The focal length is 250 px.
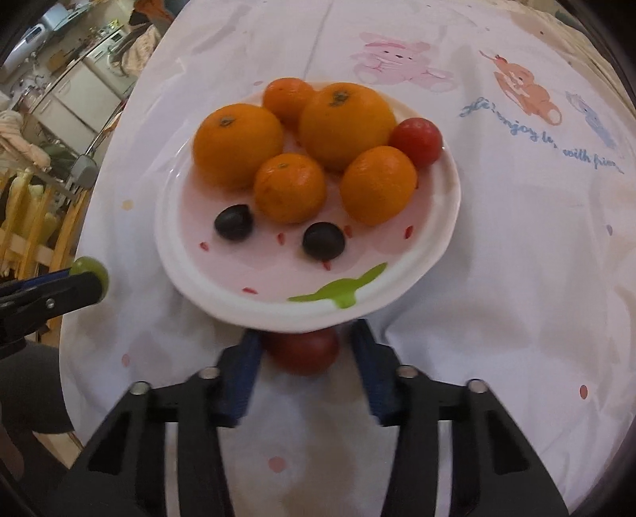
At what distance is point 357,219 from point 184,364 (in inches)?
5.29

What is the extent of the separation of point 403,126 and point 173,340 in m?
0.190

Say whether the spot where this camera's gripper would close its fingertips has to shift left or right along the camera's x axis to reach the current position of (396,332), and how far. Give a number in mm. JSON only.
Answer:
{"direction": "right", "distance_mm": 43}

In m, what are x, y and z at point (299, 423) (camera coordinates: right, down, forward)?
(-0.005, 0.084, 0.110)

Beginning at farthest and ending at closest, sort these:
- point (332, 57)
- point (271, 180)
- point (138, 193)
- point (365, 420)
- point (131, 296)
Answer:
point (332, 57)
point (138, 193)
point (131, 296)
point (271, 180)
point (365, 420)

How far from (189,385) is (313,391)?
6.8cm

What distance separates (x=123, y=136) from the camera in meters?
0.221

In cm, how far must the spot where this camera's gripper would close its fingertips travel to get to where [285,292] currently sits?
2.6

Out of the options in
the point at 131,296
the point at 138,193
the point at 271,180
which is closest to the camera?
the point at 271,180

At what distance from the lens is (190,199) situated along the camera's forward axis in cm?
15.8

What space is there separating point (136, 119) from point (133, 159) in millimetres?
119

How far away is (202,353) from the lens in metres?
0.130

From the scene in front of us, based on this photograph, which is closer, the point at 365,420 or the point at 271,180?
the point at 365,420

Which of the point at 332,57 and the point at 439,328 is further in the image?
the point at 332,57

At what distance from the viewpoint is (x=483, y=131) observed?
128 mm

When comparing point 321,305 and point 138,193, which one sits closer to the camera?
point 321,305

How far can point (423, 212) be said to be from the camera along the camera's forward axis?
0.403 feet

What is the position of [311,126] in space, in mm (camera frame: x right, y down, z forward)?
(2, -81, 128)

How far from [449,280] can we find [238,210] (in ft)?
0.416

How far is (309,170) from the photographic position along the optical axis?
0.416ft

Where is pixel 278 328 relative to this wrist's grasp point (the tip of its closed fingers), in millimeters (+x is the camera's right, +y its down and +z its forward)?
(-14, -9, -26)

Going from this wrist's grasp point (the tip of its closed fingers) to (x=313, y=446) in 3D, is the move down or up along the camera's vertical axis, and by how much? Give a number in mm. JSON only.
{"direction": "down", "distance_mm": 59}

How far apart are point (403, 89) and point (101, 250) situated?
0.994 feet

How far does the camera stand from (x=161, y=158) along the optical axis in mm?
179

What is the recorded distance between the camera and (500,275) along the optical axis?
105 mm

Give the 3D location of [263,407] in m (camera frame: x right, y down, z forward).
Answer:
(-0.025, 0.078, 0.116)

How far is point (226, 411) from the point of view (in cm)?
6.3
